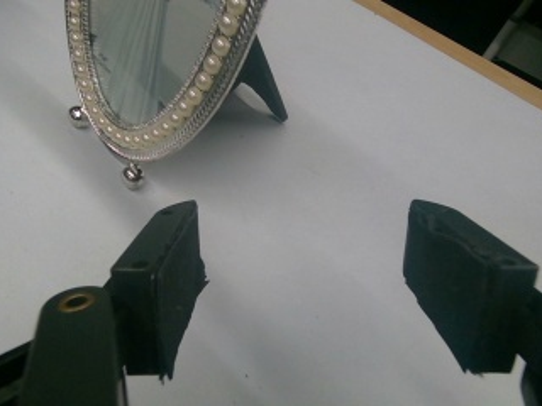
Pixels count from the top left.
Has the point at (x=541, y=149) got more than 20 centimeters of space between it and the camera? True or false? Answer: True.
The point at (x=9, y=198) and the point at (x=392, y=114): which of them is farther from the lens? Answer: point at (x=392, y=114)
How far is the point at (x=160, y=329) from me, looking through this camera, in cm? Digits only. Answer: 6.9
How far are the point at (x=71, y=159) and the point at (x=160, y=329) from each other, in cm? Digits only. Answer: 16.2
